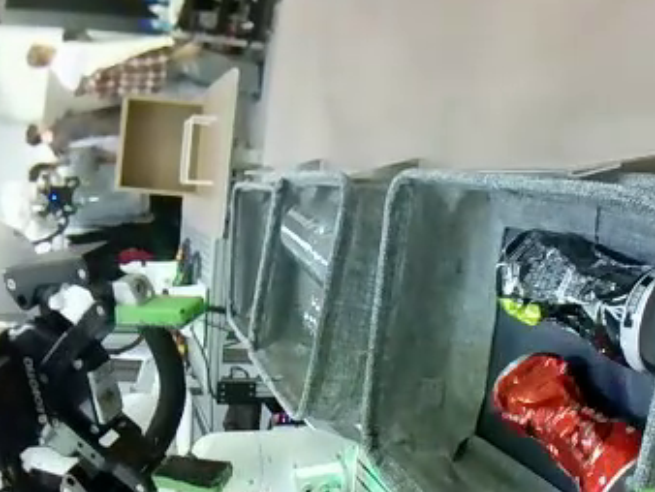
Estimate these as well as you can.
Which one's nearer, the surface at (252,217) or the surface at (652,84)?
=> The surface at (652,84)
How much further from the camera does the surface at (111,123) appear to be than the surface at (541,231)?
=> Approximately 194.8 inches
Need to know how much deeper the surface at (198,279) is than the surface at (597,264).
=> Approximately 93.5 inches
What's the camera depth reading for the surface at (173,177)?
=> Approximately 114.6 inches
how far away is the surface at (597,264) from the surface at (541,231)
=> Approximately 2.4 inches
